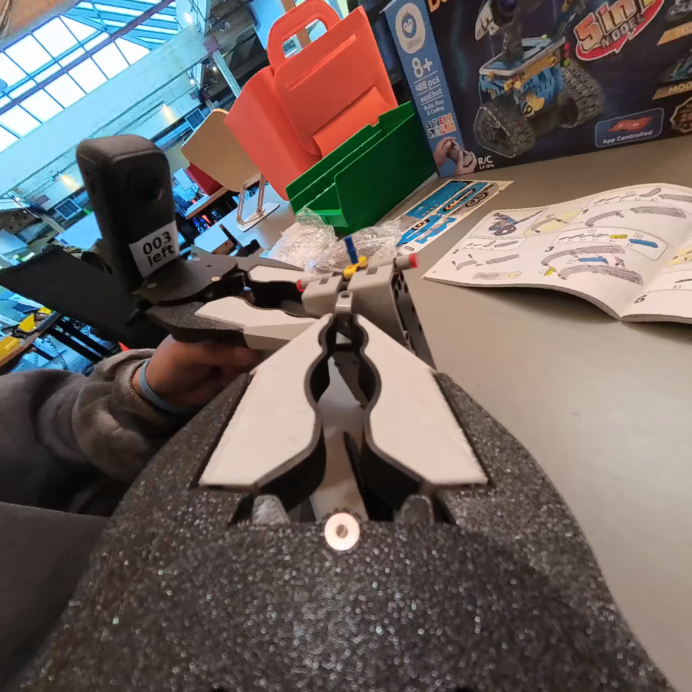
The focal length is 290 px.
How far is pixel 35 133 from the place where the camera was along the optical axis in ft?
14.90

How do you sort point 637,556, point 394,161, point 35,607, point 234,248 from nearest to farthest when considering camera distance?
point 637,556 → point 35,607 → point 394,161 → point 234,248

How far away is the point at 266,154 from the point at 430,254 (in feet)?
2.08

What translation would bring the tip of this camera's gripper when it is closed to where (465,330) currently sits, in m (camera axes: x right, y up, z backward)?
(0.104, -0.002, -0.097)

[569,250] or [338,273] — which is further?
[569,250]

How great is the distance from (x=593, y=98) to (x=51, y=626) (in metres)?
0.64

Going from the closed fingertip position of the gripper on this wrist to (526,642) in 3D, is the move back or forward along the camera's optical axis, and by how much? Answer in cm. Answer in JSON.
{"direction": "back", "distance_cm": 11.3}

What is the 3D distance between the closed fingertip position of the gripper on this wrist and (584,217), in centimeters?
24.4

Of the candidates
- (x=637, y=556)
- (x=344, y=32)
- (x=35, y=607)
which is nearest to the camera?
(x=637, y=556)

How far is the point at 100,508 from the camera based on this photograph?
32.3 cm

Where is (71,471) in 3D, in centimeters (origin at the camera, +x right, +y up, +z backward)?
(-29.1, -13.3, -30.8)

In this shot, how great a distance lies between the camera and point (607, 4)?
0.819 feet

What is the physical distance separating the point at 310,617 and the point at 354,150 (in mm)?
753

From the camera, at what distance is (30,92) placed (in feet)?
13.95

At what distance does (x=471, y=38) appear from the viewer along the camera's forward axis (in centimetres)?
32.7

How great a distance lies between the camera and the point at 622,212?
22.6cm

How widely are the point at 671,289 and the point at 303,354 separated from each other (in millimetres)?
230

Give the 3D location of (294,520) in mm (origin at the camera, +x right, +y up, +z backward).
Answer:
(-33, -112, -186)

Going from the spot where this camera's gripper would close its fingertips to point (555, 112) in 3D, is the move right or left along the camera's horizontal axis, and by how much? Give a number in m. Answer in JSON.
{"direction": "right", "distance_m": 0.239}

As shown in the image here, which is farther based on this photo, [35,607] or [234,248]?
[234,248]

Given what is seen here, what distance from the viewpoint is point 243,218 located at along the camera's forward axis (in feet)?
3.93

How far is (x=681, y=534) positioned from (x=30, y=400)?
1.665 ft

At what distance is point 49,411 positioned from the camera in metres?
0.31

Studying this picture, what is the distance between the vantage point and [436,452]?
0.07 meters

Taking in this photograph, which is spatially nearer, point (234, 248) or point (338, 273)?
point (338, 273)

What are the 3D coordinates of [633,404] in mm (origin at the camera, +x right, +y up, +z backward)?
(156, -32, -158)

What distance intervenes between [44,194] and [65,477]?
23.682 feet
